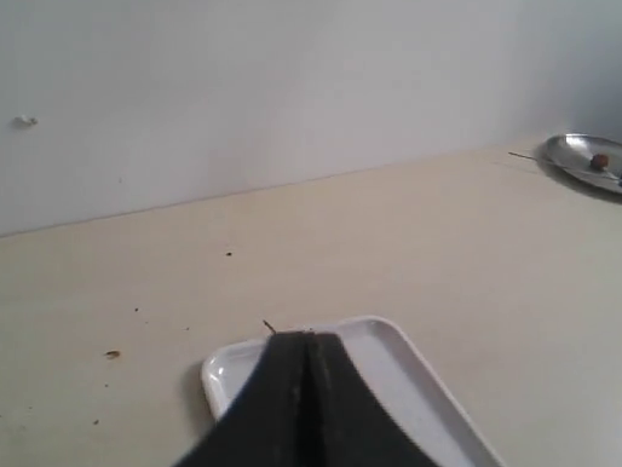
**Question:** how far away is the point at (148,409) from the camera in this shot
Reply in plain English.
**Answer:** Roughly 467 millimetres from the viewpoint.

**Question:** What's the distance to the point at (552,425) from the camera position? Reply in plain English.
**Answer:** Estimated at 508 millimetres.

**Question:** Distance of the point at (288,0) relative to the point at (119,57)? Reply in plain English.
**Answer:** The distance is about 186 millimetres.

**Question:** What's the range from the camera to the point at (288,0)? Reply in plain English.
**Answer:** It's roughly 623 millimetres from the lens.

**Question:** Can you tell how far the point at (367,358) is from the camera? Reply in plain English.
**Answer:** Approximately 542 millimetres.

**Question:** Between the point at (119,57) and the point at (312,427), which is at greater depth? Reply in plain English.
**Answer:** The point at (119,57) is more distant.

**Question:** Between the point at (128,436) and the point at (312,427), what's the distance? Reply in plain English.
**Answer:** Approximately 394 millimetres.

